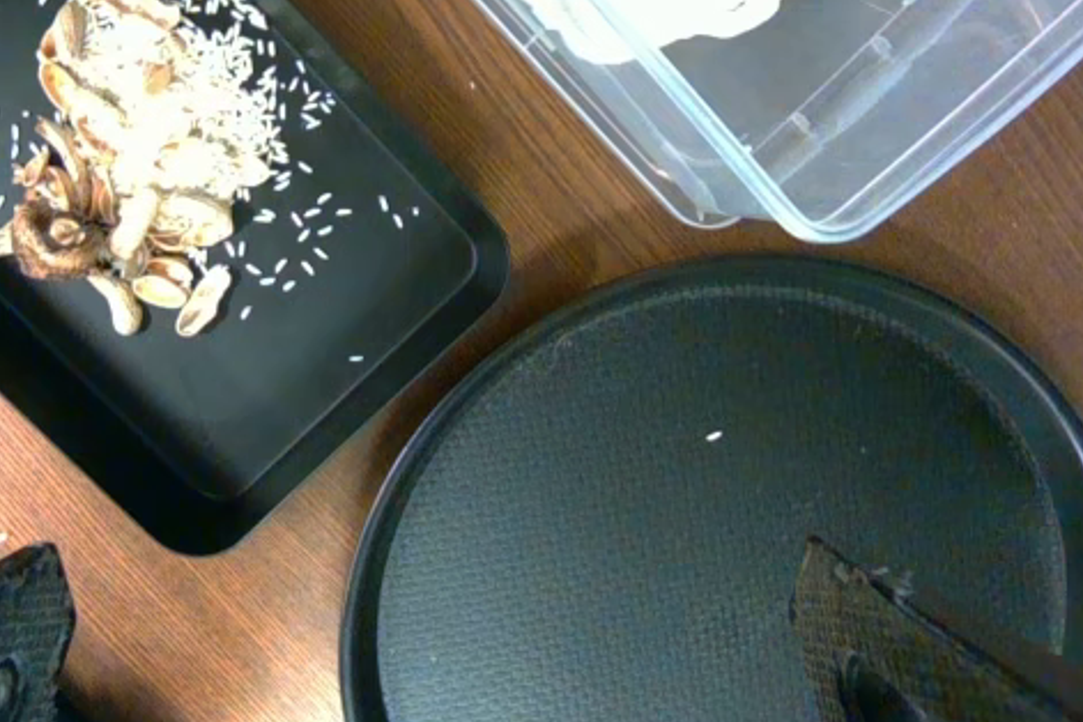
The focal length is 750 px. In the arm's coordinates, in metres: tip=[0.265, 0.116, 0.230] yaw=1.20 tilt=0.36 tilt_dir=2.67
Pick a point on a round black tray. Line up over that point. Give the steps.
Round black tray: at (762, 403)
Spot straight below the gripper: (415, 344)
Error right in the image ≈ 0.160 m
Error up in the image ≈ -0.028 m
Image right, in the arm's axes = (cos(yaw), sin(yaw)) = (cos(1.20), sin(1.20)) = (0.362, 0.932)
Image up, in the arm's axes = (-sin(yaw), cos(yaw)) = (-0.932, 0.362)
Move = error right · image right + error up · image up = 0.160 · (0.362, 0.932) + (-0.028) · (-0.932, 0.362) = (0.084, 0.139) m
Goal = tip + move = (0.265, 0.116) + (0.084, 0.139) = (0.349, 0.255) m
Length of the move = √(0.084² + 0.139²) = 0.162 m
Already lined up (within 0.02 m)? 0.162 ≥ 0.02, so no
